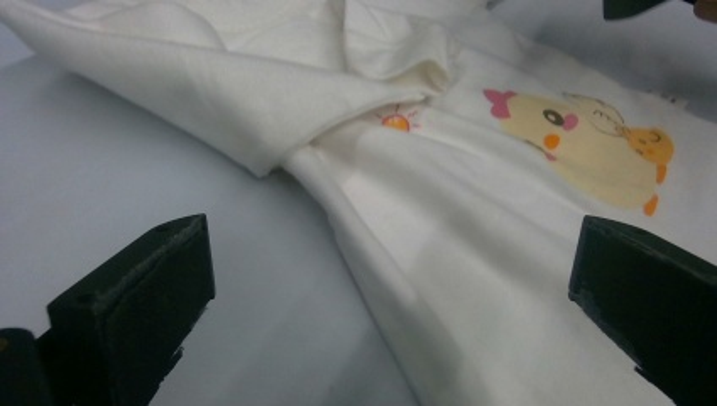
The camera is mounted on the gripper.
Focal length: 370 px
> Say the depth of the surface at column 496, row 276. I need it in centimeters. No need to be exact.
15 cm
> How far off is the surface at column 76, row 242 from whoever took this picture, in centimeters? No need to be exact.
14 cm
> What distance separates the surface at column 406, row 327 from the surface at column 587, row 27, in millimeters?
294 mm
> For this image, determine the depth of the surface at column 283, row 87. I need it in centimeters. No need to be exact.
15 cm
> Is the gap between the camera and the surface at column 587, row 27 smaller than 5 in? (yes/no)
No
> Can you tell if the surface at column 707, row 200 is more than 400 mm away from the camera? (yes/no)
No
